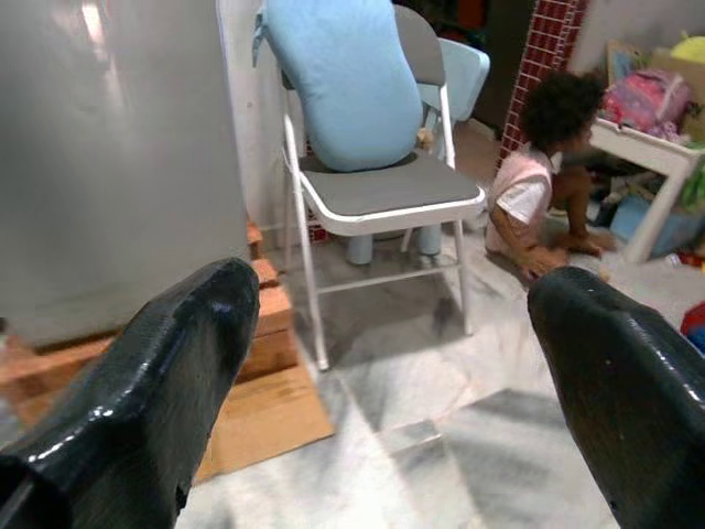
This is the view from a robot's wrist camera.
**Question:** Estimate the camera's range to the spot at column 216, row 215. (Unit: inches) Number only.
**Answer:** 33.4

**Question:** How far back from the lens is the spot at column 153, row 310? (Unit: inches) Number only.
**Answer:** 2.9

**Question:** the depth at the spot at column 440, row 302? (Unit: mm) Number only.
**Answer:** 1269

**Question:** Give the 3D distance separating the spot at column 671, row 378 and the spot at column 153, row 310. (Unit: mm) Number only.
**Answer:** 78

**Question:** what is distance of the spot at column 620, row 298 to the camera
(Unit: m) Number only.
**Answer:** 0.080

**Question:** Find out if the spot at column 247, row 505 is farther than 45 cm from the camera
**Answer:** yes

